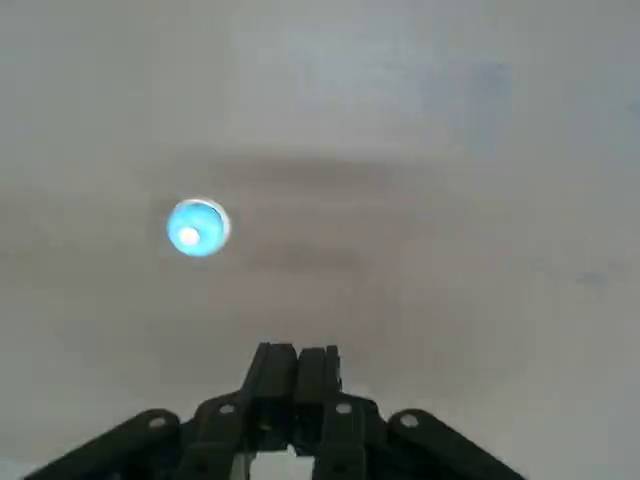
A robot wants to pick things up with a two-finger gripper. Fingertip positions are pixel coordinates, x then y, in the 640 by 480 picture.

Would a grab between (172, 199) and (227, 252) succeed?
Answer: Yes

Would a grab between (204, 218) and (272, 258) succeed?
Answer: No

